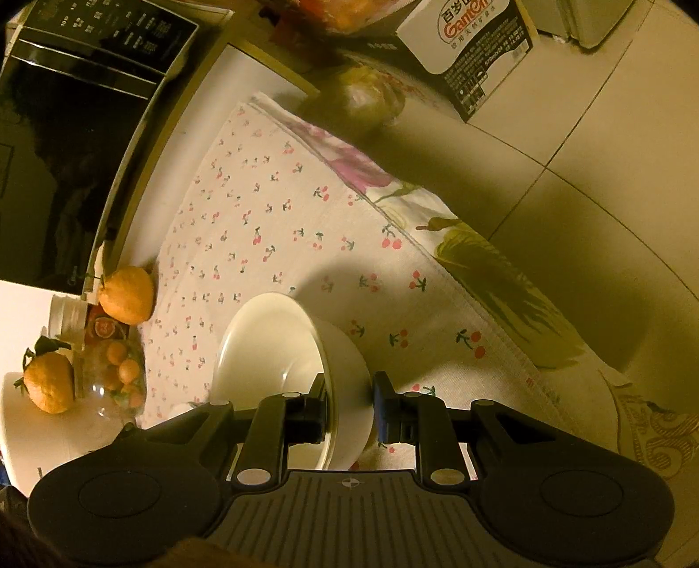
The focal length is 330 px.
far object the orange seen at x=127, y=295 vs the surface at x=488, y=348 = The orange seen at x=127, y=295.
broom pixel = Not found.
